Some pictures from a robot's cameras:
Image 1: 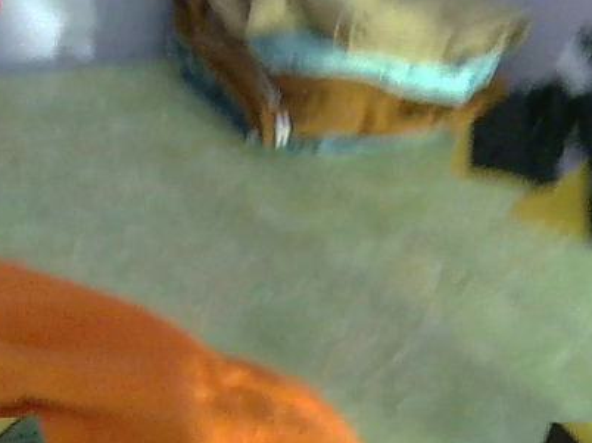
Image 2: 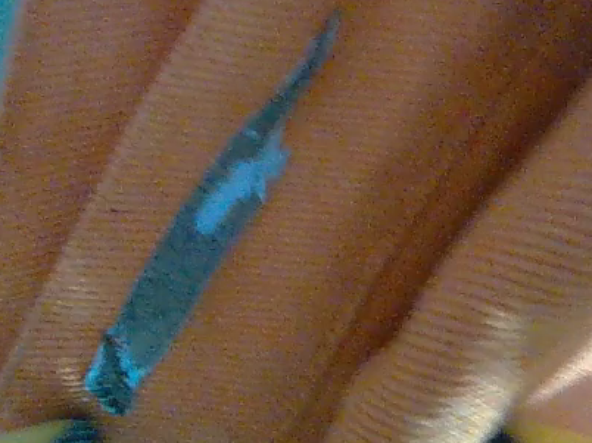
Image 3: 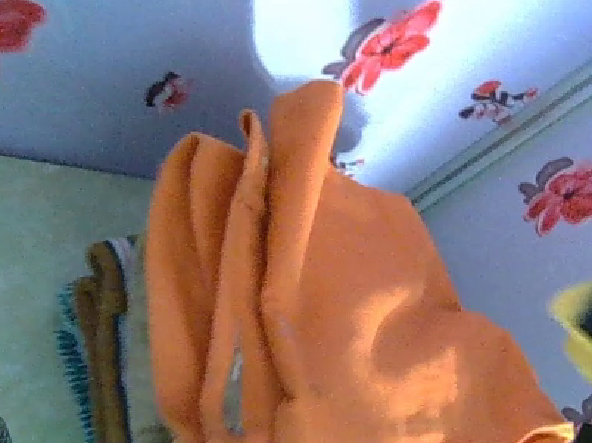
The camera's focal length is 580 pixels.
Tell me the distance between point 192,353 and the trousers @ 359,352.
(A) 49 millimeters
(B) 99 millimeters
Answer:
B
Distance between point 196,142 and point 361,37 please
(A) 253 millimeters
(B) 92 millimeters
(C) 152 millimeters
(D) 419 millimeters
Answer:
A
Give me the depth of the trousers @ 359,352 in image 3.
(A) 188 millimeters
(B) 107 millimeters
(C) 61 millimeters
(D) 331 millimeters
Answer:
D
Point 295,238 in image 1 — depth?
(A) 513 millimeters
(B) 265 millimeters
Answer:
A
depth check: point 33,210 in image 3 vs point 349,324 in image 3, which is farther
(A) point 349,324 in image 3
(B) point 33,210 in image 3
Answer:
B
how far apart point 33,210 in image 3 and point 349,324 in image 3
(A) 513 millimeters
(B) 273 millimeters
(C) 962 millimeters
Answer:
B
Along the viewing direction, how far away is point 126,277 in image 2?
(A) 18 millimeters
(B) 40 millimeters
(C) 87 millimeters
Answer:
C
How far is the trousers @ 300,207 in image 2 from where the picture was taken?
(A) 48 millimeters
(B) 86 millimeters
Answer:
B
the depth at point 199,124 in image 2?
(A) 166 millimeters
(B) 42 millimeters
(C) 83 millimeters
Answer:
C
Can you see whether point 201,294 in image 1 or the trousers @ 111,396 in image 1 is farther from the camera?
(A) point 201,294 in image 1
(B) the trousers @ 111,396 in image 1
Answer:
A
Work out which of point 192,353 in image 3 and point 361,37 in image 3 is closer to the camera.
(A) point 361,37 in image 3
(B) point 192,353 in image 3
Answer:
B
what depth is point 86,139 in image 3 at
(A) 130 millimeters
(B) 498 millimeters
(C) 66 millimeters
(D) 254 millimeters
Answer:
B
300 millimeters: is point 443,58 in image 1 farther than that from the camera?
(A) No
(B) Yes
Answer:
B
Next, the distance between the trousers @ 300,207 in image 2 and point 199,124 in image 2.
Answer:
19 millimeters
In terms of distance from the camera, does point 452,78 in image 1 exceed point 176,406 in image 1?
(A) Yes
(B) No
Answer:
A
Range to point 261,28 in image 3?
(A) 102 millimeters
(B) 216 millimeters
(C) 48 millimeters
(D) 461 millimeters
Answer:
D
